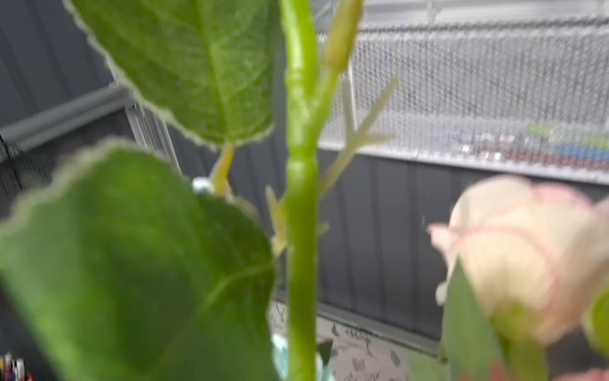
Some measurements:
Comparing the surface at (21,173) and the surface at (552,204), the smaller distance from the camera belongs to the surface at (552,204).
Taking depth into account, the surface at (538,285) and the surface at (525,152) are 24.0cm apart.
The surface at (371,380) sits deeper in the scene than the surface at (525,152), by 25.2cm.
The range from the camera to the surface at (346,243) is 68.5cm.
From the look of it, the surface at (538,285) is 14.9cm from the camera.
The distance from the camera to the surface at (443,150) is 38.8cm.
A straight line from the surface at (552,204) to the surface at (346,243) would be 53.3cm long.
